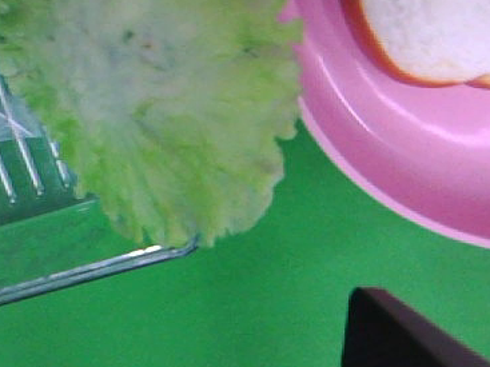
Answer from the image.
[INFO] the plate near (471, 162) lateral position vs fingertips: right 11 centimetres
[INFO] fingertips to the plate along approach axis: 11 centimetres
